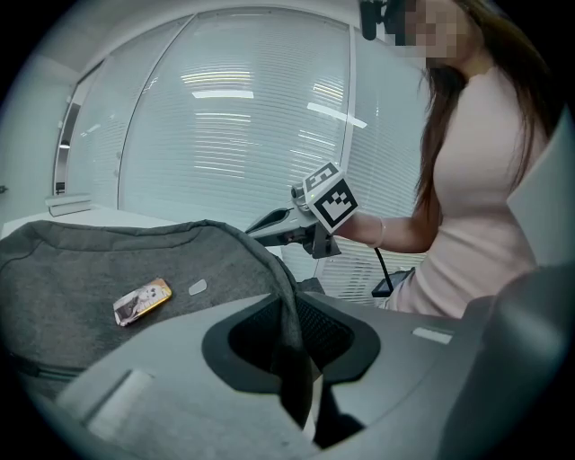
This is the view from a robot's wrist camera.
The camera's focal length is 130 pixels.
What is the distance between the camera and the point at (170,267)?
15.3 cm.
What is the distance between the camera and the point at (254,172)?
51.8 cm.
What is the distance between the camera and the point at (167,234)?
20.3 cm.
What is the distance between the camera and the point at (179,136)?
42.9 cm.
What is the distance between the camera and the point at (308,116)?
48.2 cm.
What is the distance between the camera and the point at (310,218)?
20.1 cm.
